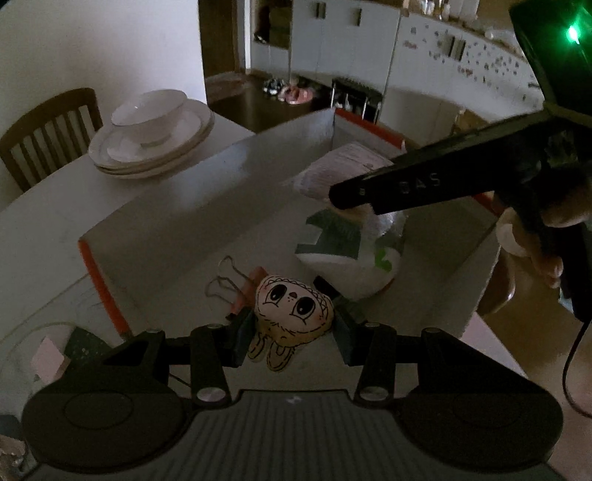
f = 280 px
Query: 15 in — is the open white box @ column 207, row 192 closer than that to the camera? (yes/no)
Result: Yes
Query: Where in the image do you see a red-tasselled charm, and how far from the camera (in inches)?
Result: Not visible
